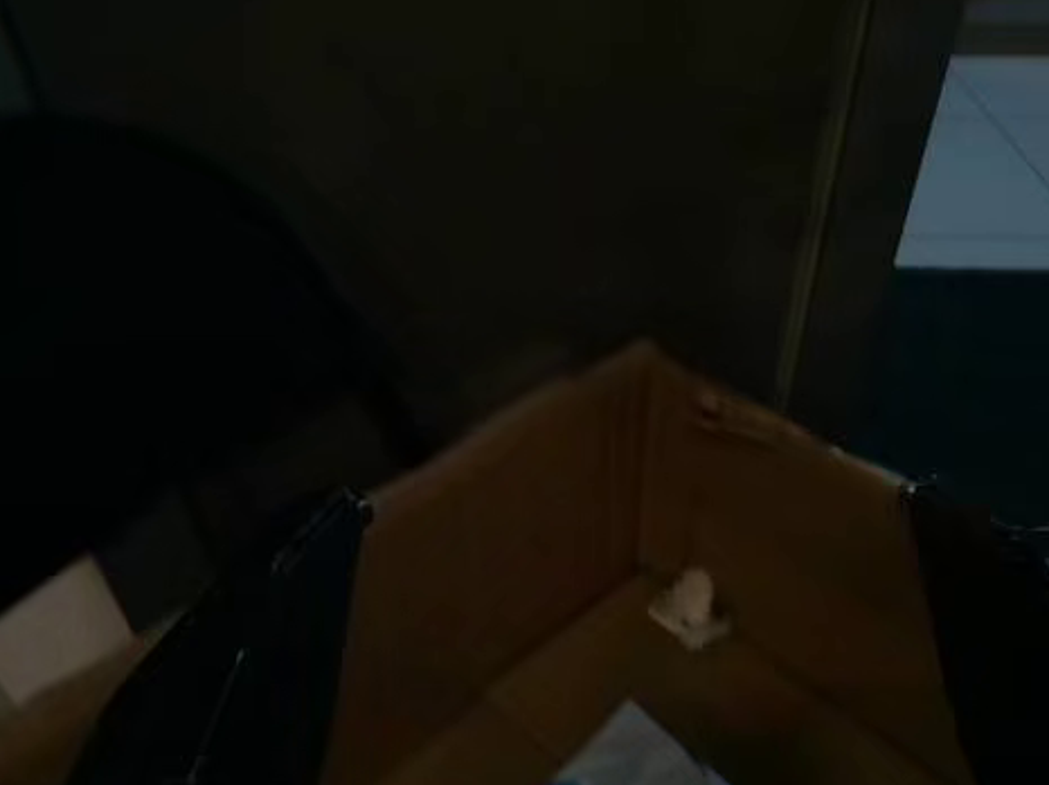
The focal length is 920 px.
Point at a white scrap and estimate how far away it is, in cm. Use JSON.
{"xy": [685, 608], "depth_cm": 52.9}
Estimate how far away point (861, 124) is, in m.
0.553
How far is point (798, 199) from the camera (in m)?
0.580
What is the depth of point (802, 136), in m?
0.557
